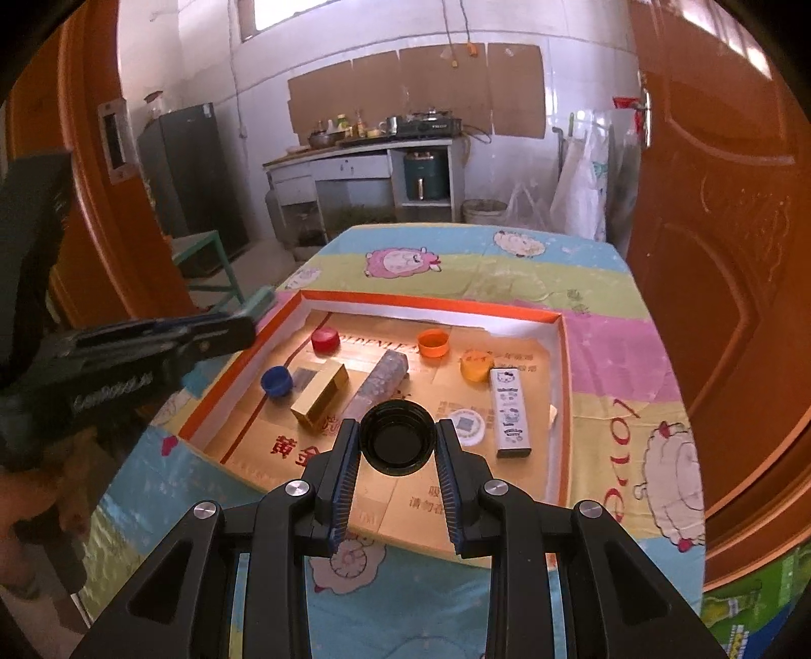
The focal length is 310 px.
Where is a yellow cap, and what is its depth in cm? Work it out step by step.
Location: (477, 366)
Edge pixels: (459, 366), (493, 366)
Size in pixels = 493 - 459 = 34 px
True size ≈ 2.9 cm
Depth = focal length * true size / size in pixels = 310 * 2.9 / 34 = 26.4 cm
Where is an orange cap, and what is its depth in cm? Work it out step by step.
Location: (434, 343)
Edge pixels: (417, 344), (449, 343)
Size in pixels = sqrt((449 - 417)^2 + (344 - 343)^2) = 32 px
True size ≈ 3.1 cm
Depth = focal length * true size / size in pixels = 310 * 3.1 / 32 = 30.0 cm
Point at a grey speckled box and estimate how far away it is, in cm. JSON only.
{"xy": [379, 383], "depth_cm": 24.7}
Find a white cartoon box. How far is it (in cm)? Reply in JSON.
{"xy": [511, 413], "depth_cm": 21.8}
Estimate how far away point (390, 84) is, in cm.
150.7
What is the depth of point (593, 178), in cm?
97.0
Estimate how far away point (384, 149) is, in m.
1.42
